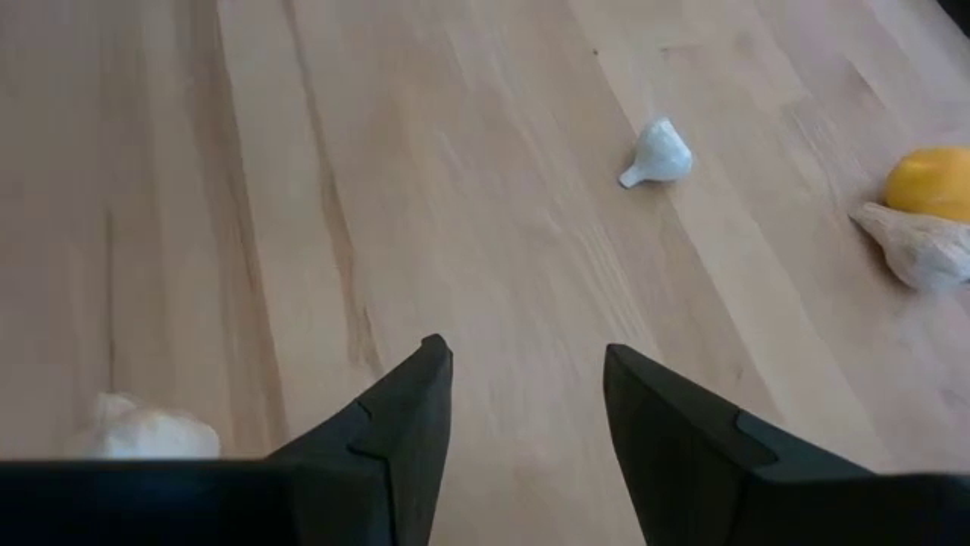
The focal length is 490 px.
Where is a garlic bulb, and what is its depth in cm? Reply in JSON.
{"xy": [664, 158], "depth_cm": 27.8}
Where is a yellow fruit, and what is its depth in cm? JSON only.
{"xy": [928, 184], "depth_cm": 27.5}
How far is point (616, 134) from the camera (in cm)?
31.1
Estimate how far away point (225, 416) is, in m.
0.23
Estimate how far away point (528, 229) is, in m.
0.28
